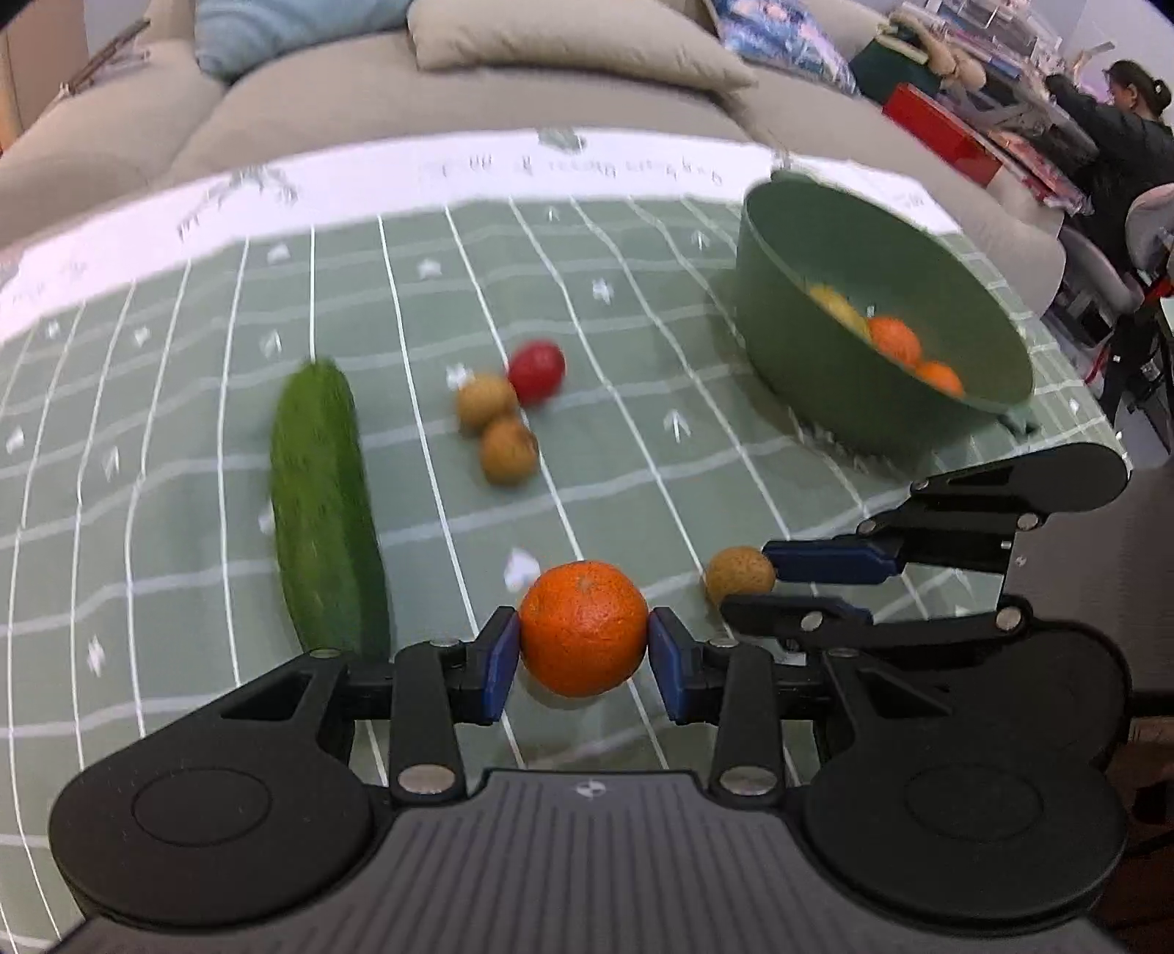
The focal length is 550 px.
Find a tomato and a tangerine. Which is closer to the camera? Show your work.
Tomato: at (537, 372), depth ~ 23.9 cm
Tangerine: at (582, 637), depth ~ 14.0 cm
Depths: 14.0 < 23.9
Answer: tangerine
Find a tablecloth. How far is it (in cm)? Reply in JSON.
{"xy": [183, 382], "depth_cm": 22.1}
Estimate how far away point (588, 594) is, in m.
0.145
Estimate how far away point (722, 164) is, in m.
0.469
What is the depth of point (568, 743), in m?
0.177
